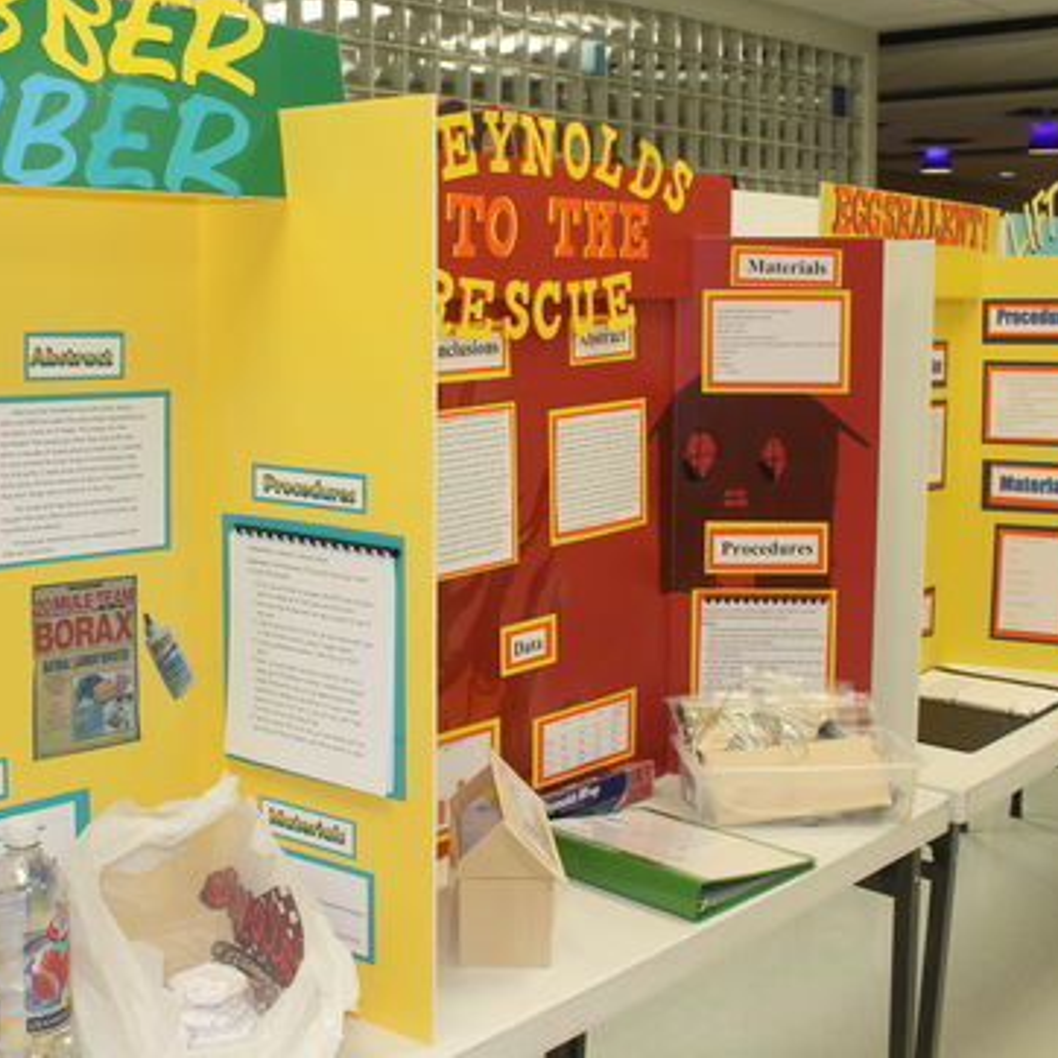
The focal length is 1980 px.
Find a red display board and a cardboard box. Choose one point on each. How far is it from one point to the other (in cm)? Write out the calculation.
Red display board: pixel (638, 448), depth ≈ 247.4 cm
Cardboard box: pixel (504, 872), depth ≈ 202.2 cm
Offset across the image ≈ 47.6 cm
Depth offset = 247.4 - 202.2 = 45.2 cm
Total distance = √(offset across the image² + depth offset²) = √(47.6² + 45.2²) = 65.6 cm
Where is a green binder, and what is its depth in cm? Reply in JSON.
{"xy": [673, 860], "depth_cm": 223.8}
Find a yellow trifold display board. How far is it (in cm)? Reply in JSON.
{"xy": [232, 442], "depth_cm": 201.8}
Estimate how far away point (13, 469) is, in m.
1.918
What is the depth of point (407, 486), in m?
1.846
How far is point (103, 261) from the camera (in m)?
1.976
